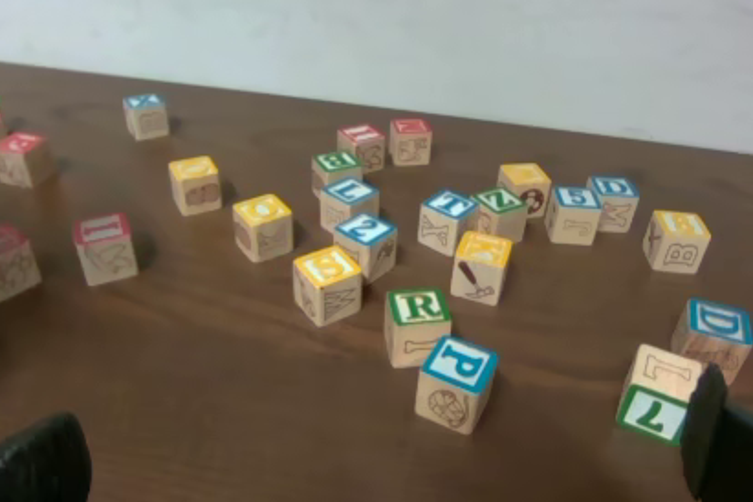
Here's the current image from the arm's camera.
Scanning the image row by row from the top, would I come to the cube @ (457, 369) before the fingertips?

Yes.

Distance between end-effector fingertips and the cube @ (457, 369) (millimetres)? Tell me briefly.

Approximately 189 millimeters.

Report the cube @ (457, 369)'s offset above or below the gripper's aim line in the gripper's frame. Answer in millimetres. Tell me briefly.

The gripper should go 97 millimeters down.

